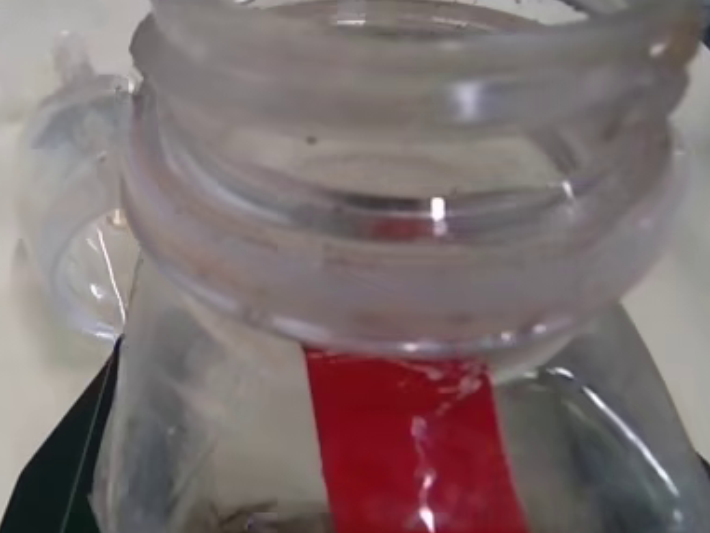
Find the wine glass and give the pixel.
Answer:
(71, 218)

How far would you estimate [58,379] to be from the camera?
8.88 inches

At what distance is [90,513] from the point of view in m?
0.064

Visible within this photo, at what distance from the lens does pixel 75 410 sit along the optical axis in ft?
0.249

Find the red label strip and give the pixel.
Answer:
[418,526]

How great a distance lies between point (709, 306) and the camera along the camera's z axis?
0.836ft

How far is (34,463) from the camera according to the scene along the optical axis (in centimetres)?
7.1

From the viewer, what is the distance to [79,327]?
0.764 feet
